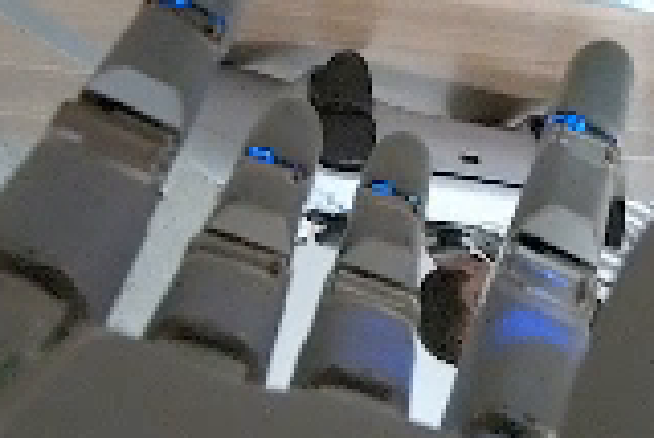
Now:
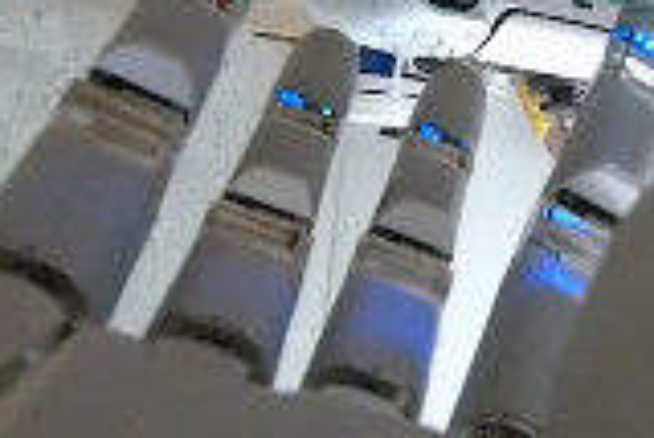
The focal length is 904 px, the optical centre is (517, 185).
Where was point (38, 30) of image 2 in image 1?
out of view
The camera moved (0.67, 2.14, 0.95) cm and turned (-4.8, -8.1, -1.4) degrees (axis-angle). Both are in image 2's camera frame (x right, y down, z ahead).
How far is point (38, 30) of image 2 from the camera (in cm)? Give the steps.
Same point in image 1: out of view, so can't triangulate
Depth by eye ≈ 64.3 cm
